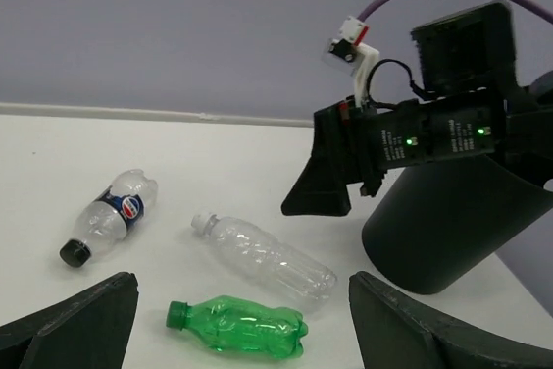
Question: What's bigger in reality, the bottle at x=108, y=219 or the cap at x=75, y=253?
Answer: the bottle

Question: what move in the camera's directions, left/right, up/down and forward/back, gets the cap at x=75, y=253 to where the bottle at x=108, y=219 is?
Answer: right: 26 mm; up: 40 mm; forward: 30 mm

